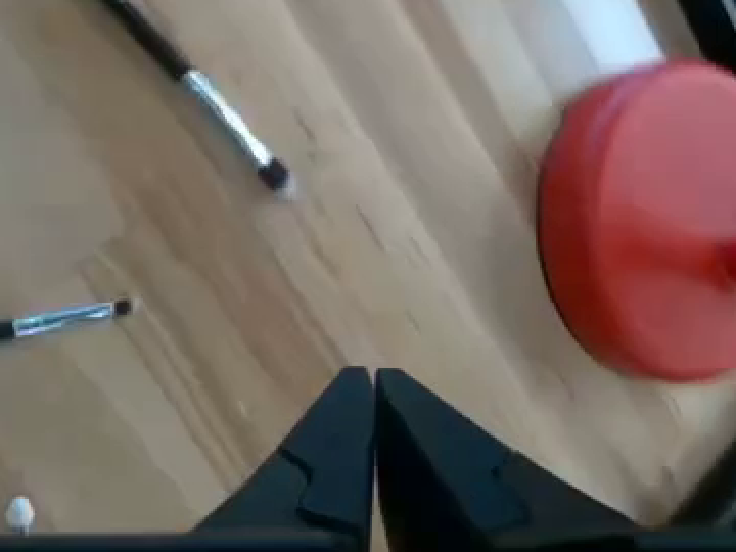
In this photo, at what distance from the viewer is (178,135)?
0.223m

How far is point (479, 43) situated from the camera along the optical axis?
0.925 ft

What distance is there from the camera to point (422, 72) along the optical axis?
269mm

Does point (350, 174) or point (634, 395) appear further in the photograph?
point (634, 395)

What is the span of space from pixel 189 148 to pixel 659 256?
0.649 feet

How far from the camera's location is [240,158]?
9.18 inches

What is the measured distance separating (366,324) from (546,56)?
0.480ft

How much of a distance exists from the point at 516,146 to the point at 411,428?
0.227m

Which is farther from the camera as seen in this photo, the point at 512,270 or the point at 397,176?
the point at 512,270

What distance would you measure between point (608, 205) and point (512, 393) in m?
0.087

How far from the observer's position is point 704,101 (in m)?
0.303

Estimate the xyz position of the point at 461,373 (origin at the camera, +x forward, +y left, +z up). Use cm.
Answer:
(27.4, -3.7, -4.0)

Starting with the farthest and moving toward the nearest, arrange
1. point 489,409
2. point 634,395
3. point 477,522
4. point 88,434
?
point 634,395 > point 489,409 > point 88,434 > point 477,522

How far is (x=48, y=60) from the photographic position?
0.204 meters

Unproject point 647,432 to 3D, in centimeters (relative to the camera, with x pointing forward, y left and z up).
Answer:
(32.1, -13.1, -7.4)

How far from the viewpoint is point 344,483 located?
2.61 inches

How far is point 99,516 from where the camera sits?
0.685 ft

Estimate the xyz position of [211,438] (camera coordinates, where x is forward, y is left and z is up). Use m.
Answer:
(0.226, 0.055, -0.057)

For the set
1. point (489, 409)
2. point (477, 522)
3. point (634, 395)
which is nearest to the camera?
point (477, 522)

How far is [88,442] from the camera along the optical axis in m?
0.208

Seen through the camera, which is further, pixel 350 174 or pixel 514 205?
pixel 514 205

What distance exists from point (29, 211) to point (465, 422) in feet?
0.561

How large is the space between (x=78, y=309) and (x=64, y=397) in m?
0.028
